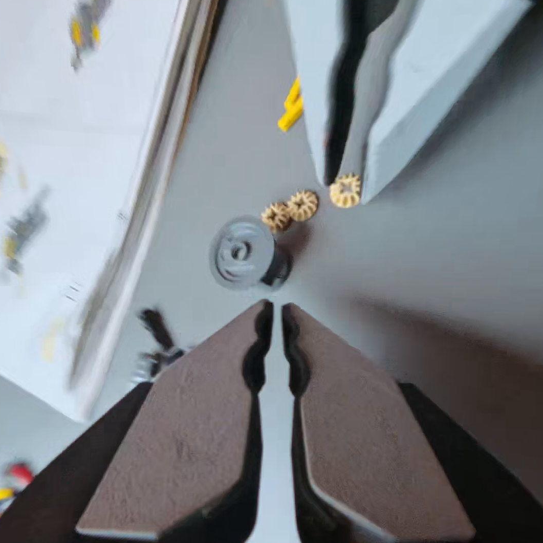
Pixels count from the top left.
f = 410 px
Given the hub located at (245, 260) and the spot at (321, 39), return the one farther from the camera. Reply in plain English.
My answer is the hub located at (245, 260).
How far is the spot at (18, 349) from where the picture was taken, in inches? Reply in plain English.
Roughly 9.2 in.
What's the depth of the spot at (107, 393) in this frame, in inches? Reply in plain English.
That's 7.9 in.
Does the spot at (276, 194) fall at a range of less than 3 in from the camera? (yes/no)
No
Report the point-to-point distance between the spot at (72, 330) and the hub located at (245, 260). I need it in inches. Reply in plain English.
I'd say 4.2 in.
